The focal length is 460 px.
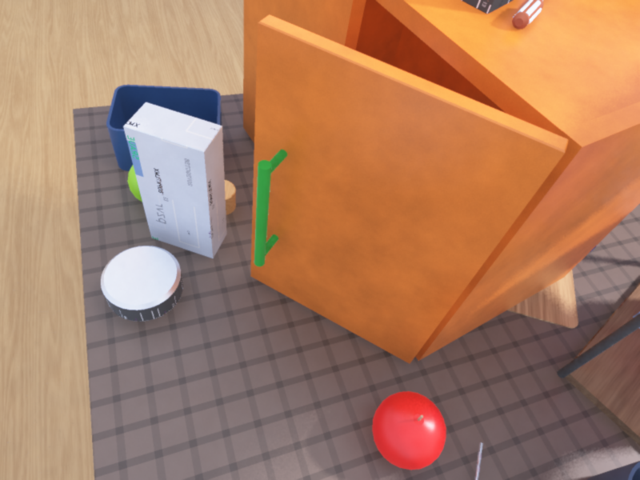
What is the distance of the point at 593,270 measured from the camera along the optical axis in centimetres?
65.9

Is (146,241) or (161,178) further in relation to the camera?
(146,241)

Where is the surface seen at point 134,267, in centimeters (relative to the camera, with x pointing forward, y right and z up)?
(52.2, -20.8, -3.1)

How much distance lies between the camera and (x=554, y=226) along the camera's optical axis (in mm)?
393

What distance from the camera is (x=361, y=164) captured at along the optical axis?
359mm

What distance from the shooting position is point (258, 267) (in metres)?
0.55

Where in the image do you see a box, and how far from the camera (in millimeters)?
(180, 177), 482 millimeters

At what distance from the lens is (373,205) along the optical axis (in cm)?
38.3

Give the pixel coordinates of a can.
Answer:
(142, 283)

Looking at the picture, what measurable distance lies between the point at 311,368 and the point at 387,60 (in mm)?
531

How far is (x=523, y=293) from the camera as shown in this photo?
56.4cm

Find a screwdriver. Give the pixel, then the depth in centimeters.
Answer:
(527, 14), 35.1 centimeters

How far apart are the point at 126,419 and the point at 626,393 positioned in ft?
1.81

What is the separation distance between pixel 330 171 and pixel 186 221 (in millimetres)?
230

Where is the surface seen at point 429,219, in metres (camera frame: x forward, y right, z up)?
(0.364, 0.086, 0.016)

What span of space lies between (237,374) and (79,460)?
77.6 cm

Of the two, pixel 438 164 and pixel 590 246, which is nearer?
pixel 438 164

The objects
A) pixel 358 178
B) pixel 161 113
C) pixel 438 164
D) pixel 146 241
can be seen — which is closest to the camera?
pixel 438 164

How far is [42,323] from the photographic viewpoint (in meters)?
1.21

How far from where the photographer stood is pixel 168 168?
1.563 feet
